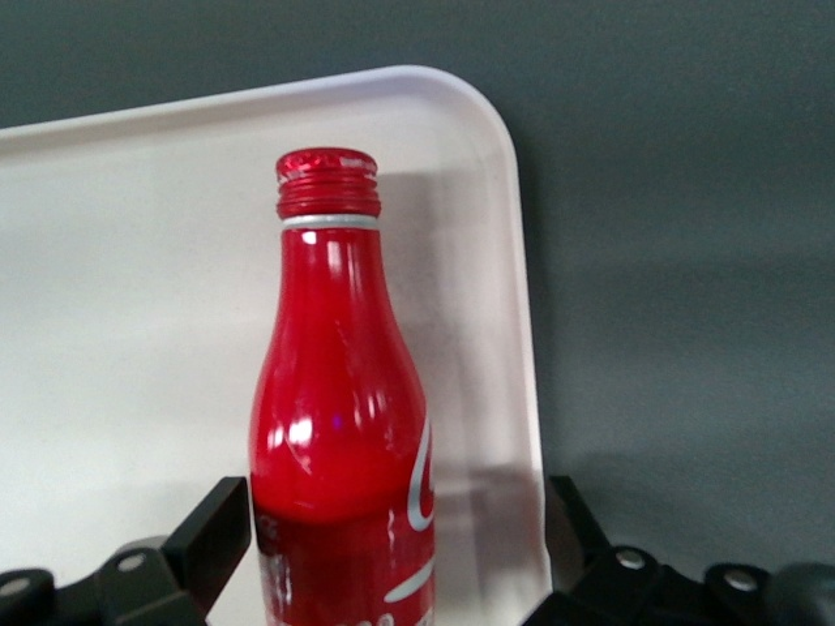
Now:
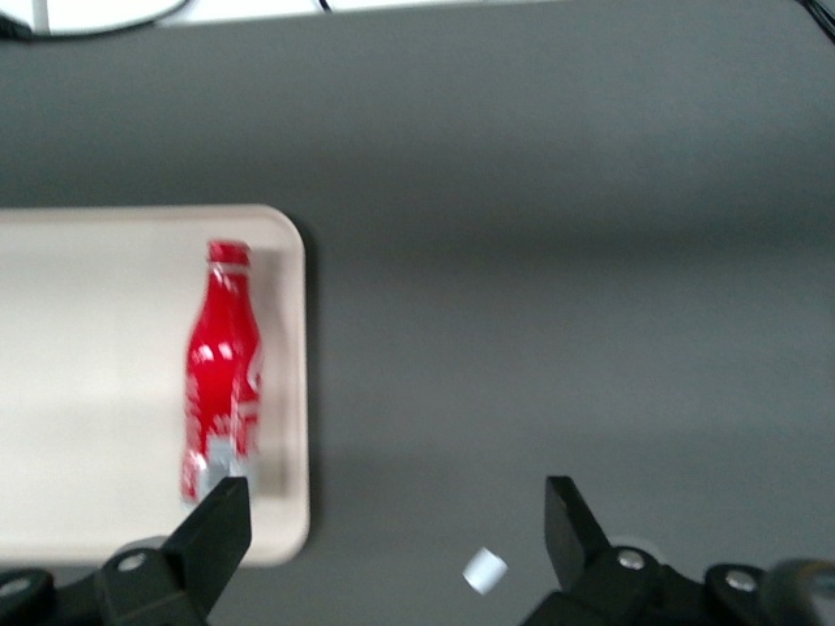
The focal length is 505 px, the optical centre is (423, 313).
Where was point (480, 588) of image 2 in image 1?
out of view
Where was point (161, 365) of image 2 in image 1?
[203, 448]
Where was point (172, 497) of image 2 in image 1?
out of view
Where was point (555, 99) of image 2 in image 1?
out of view
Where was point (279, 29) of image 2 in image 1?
out of view
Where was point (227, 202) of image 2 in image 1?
[317, 72]
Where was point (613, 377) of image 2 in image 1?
out of view
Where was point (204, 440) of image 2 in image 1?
out of view
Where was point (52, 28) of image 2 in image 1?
out of view
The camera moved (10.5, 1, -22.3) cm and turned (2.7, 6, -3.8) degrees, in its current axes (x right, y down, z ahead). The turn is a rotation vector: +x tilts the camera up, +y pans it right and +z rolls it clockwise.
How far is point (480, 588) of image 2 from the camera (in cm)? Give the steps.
In image 1: out of view, so can't triangulate
Estimated depth ≈ 38.1 cm
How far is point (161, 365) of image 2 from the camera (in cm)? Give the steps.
In image 1: (203, 448)
Lens distortion: small
With the camera's turn undone = (203, 448) rotated by (-2.7, -6, 3.8) degrees = (123, 464)
Disparity in y = 464 − 365 = 99 px
Pixels from centre = 464 − 313 = 151 px
Depth = (focal length × move down − pixels from centre × move ahead) ÷ disparity = (505 × 1 − 151 × (-22.3)) ÷ 99 = (505 − (-3367.3)) ÷ 99 = 3872.3 ÷ 99 = 39.1 cm
